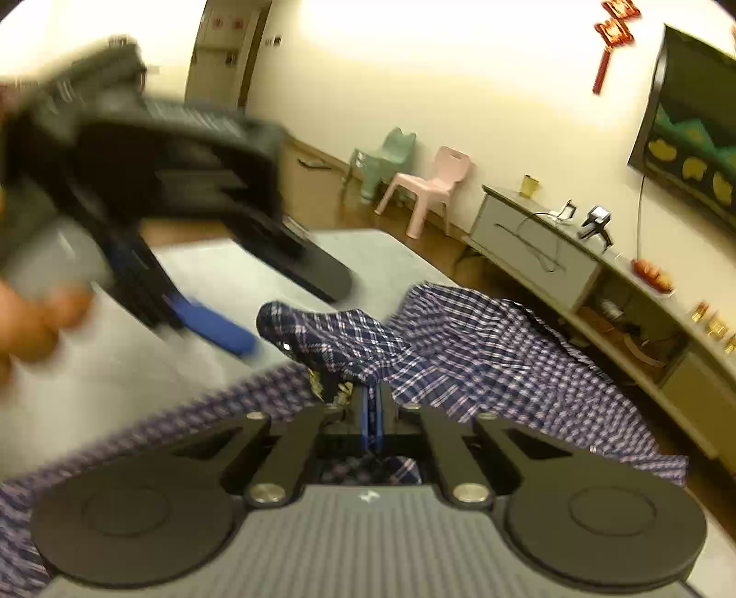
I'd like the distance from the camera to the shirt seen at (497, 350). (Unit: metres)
0.34 metres
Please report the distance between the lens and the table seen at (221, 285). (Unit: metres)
0.31 metres
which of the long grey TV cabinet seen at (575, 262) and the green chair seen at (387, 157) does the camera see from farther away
the green chair
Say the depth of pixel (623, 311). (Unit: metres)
1.24 metres
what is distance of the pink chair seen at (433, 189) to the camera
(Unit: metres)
1.81 metres
